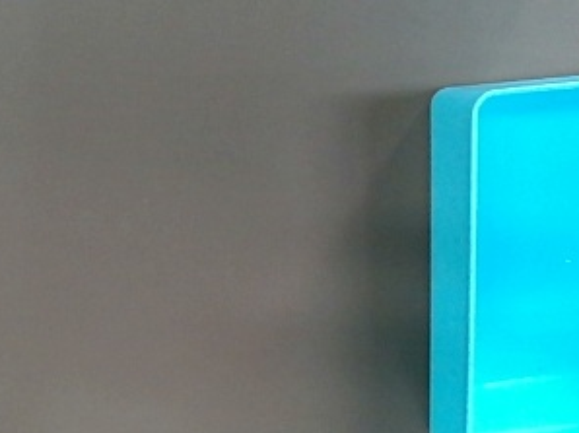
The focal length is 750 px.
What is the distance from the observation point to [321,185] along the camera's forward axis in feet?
1.947

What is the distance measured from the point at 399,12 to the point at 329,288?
21.8 cm

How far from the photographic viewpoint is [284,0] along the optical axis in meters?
0.553

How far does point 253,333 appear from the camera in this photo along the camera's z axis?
613 mm

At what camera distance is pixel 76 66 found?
53.9 centimetres

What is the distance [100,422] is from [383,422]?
241 millimetres

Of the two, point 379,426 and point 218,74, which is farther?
point 379,426

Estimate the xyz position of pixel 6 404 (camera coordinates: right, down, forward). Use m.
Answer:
(-0.232, 0.156, 0.593)

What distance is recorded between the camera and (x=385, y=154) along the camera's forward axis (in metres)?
0.597

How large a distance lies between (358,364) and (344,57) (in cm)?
25.1

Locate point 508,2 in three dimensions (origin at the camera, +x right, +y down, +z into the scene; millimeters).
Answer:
(159, -158, 585)

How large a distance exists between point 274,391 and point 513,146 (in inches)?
10.60

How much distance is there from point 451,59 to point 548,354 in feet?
0.845

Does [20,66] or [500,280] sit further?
[500,280]

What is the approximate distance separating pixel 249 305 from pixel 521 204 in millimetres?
224

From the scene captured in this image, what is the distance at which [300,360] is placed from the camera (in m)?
0.628

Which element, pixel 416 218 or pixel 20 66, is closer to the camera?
pixel 20 66

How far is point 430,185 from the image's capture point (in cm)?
59.0

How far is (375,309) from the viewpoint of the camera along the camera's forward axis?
0.629m

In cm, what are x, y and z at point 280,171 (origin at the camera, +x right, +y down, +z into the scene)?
(-0.8, -3.4, 58.5)

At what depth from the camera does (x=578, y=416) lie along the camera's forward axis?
2.184ft
